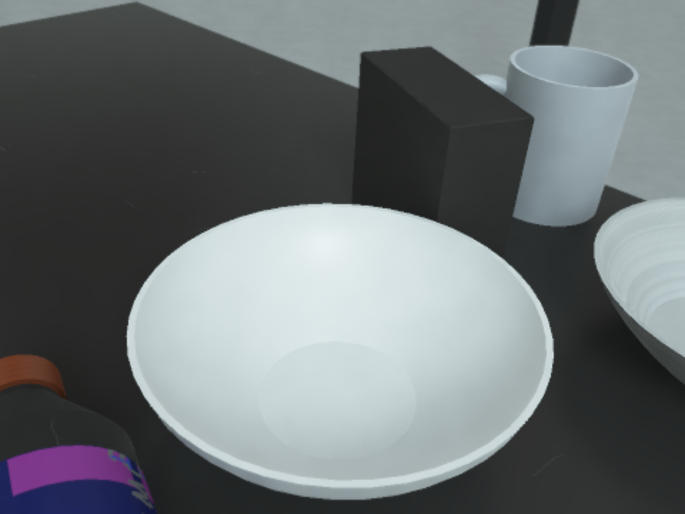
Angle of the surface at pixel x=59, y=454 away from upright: 72 deg
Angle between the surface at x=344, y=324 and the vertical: 56 deg
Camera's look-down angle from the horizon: 35 deg
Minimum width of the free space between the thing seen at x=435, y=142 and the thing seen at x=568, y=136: 17 mm
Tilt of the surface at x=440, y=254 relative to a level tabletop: 60 deg
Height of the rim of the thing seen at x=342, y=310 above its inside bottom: 46 mm
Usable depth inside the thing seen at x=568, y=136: 78 mm
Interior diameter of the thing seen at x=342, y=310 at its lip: 151 mm
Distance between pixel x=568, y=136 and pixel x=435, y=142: 111 mm
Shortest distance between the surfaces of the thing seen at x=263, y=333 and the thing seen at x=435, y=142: 4 mm
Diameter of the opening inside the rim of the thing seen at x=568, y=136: 66 mm
